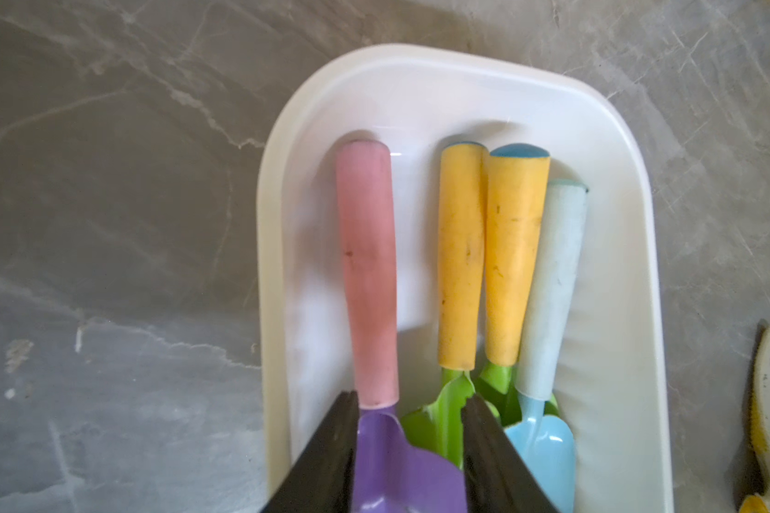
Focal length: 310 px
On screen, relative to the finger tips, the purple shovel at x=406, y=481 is lower.
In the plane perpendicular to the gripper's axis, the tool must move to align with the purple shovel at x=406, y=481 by 1 mm right and 41 mm down.
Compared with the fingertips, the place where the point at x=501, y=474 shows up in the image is lower.
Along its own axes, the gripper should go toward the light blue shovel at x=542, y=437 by 73 mm right and 73 mm down.
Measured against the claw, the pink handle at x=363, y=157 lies left.
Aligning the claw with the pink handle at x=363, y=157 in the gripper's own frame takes 16 mm left and 57 mm up.
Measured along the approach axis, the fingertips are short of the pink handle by 67 mm.
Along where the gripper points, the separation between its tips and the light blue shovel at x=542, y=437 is 38 mm.
